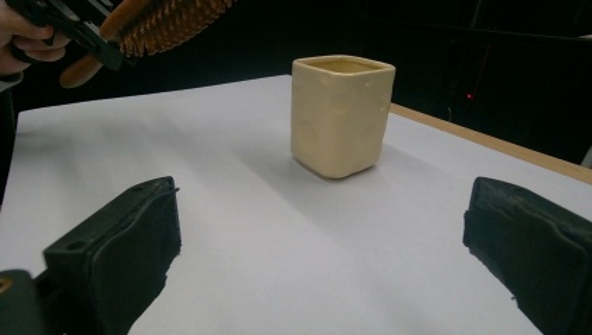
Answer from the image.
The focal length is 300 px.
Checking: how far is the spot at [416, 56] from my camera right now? I'd say 146.3 centimetres.
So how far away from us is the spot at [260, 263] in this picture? Around 21.7 centimetres.
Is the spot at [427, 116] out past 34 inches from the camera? no
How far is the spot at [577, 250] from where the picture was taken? The depth is 6.0 centimetres.
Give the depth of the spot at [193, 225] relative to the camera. Approximately 25.1 centimetres.
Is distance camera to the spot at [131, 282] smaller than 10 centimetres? yes
